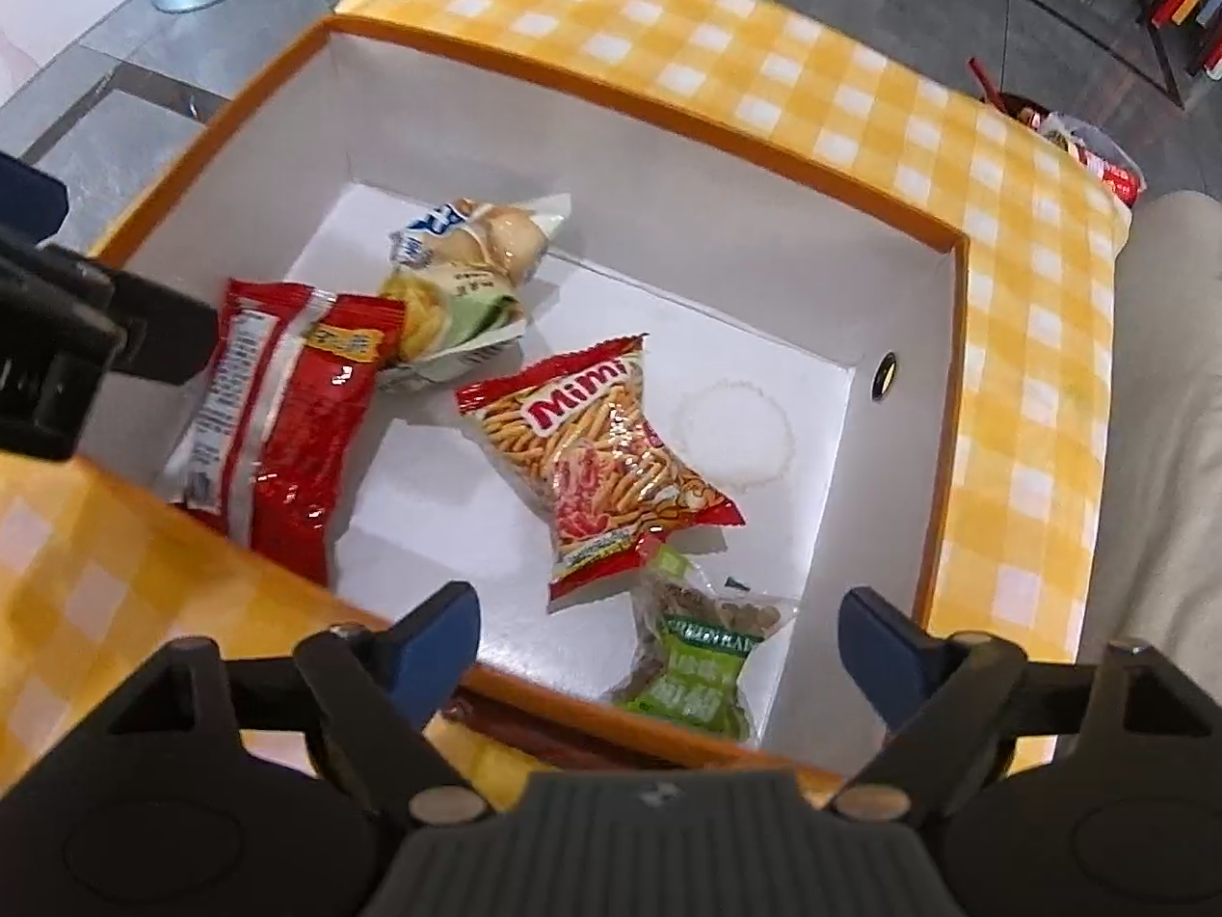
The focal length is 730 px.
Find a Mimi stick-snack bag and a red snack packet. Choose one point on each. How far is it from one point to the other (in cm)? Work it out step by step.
Mimi stick-snack bag: at (601, 452), depth: about 27.3 cm
Red snack packet: at (278, 414), depth: about 24.7 cm
Gap in the image plane: about 12.3 cm
Depth gap = 27.3 - 24.7 = 2.6 cm
Distance = sqrt(gap in the image plane^2 + depth gap^2) = sqrt(12.3^2 + 2.6^2) = 12.6 cm
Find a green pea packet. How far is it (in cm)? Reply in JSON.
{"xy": [703, 660], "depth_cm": 24.6}
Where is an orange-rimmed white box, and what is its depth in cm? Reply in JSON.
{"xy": [948, 375], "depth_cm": 23.9}
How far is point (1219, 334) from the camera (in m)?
0.522
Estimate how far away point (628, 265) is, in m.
0.345
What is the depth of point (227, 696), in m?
0.070
